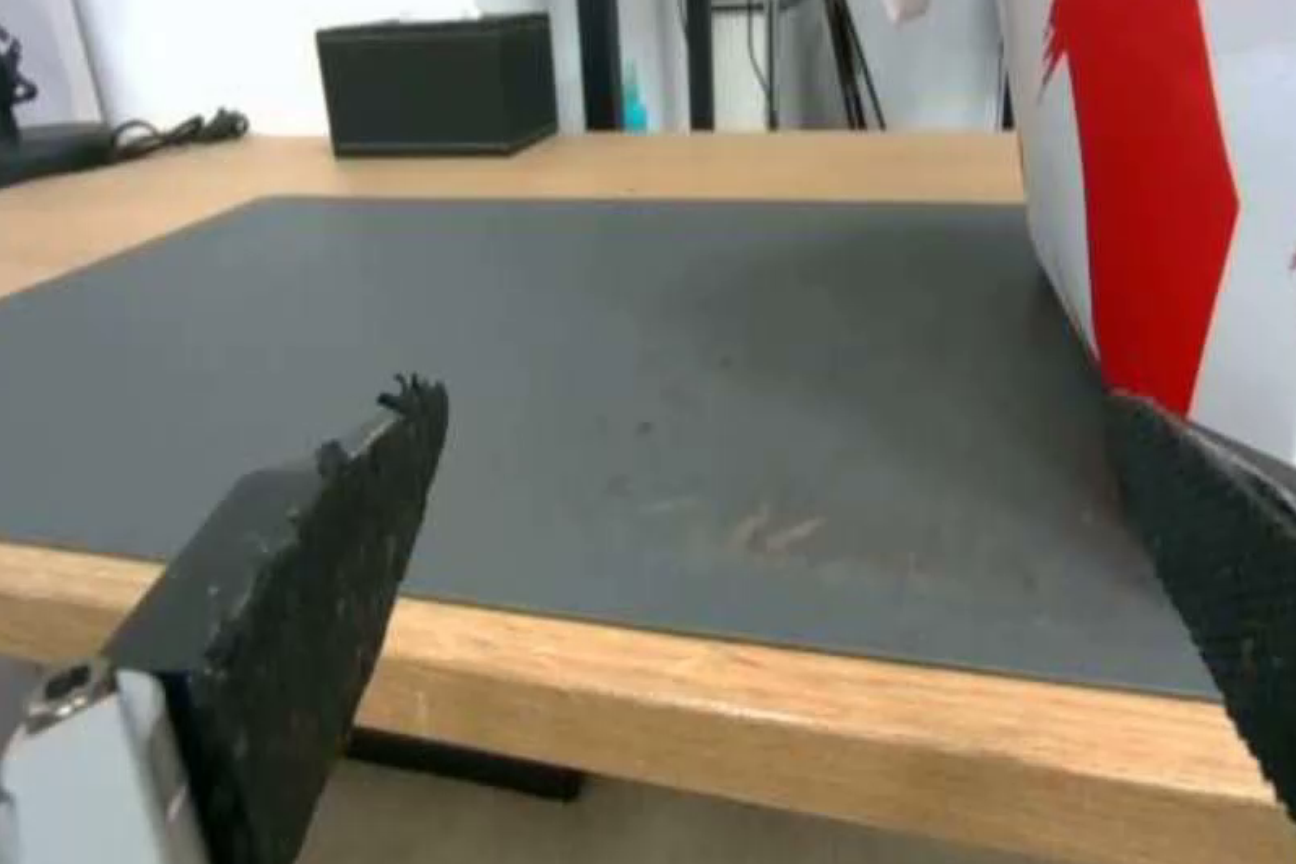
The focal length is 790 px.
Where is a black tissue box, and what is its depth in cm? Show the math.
Pixel: (460, 86)
Opposite edges: (325, 96), (552, 81)
Size in pixels = sqrt((552 - 325)^2 + (96 - 81)^2) = 227 px
Physical size ≈ 22.5 cm
Depth = focal length * physical size / size in pixels = 790 * 22.5 / 227 = 78.3 cm
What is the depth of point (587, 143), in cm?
81.6
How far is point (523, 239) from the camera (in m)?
0.536
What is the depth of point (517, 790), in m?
1.246
